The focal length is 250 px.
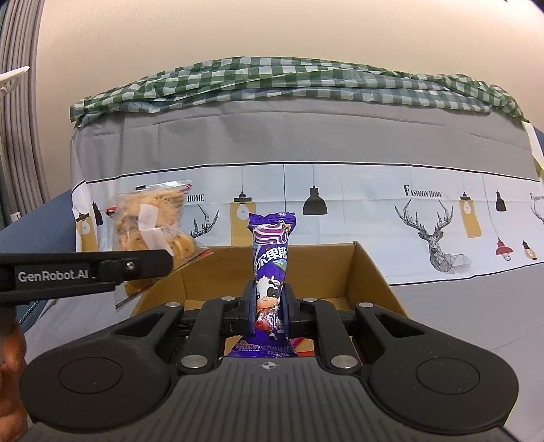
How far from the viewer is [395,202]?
0.570m

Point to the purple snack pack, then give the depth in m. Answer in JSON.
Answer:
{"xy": [272, 258], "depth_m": 0.130}

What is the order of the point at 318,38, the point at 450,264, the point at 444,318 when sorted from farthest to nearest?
the point at 318,38
the point at 450,264
the point at 444,318

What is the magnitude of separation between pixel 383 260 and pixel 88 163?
0.771m

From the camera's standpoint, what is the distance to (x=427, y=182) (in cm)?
57.4

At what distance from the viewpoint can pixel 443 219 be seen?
1.820 ft

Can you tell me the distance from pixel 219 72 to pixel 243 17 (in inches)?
11.78

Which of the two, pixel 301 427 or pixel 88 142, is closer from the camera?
pixel 301 427

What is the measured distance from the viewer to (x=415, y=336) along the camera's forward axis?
0.203ft

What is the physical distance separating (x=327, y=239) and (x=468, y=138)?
582 millimetres

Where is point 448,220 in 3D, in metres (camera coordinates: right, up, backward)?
(0.465, 0.023, -0.553)

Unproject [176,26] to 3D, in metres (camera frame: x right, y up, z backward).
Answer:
(-0.312, 0.657, -0.578)

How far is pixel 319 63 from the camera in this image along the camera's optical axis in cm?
57.9

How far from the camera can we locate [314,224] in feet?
1.886

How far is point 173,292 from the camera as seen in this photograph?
33.6 cm

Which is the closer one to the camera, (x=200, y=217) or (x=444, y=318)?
(x=444, y=318)

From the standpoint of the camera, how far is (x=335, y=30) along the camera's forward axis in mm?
656

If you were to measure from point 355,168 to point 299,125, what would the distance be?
0.170m

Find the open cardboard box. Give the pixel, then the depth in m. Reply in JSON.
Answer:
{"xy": [371, 275], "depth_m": 0.297}
